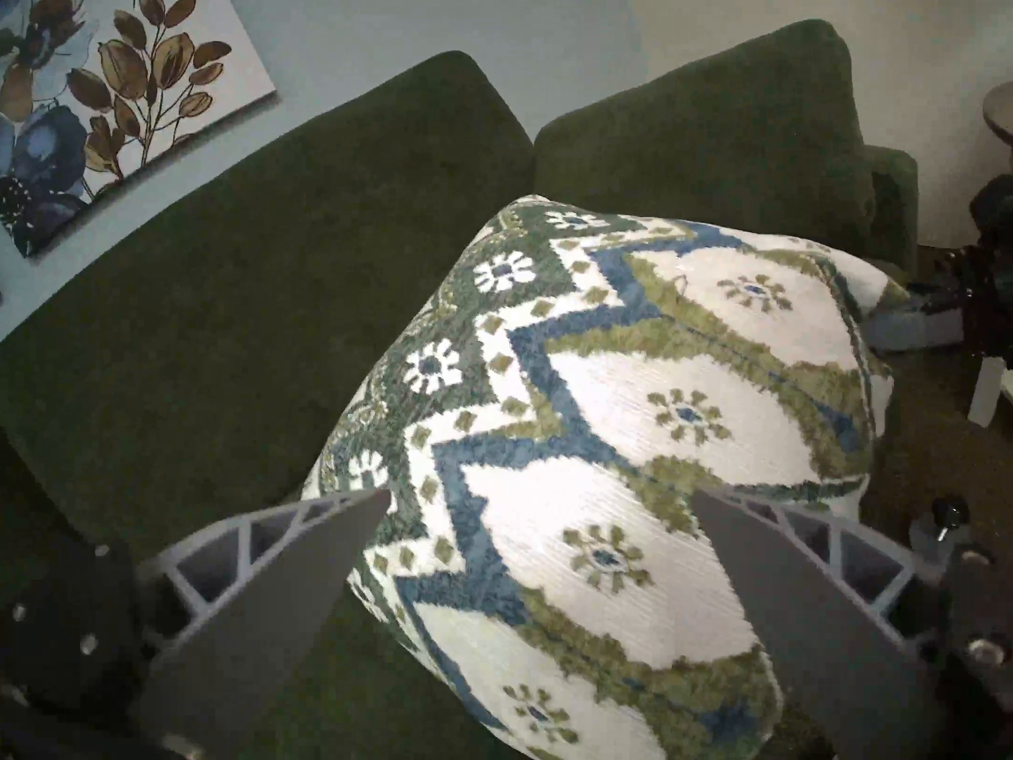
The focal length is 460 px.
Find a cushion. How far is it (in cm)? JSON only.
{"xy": [599, 367], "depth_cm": 24.4}
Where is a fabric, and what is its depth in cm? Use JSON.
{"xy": [173, 389], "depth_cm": 56.5}
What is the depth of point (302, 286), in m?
0.65
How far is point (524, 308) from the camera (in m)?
0.28
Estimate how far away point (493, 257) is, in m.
0.33
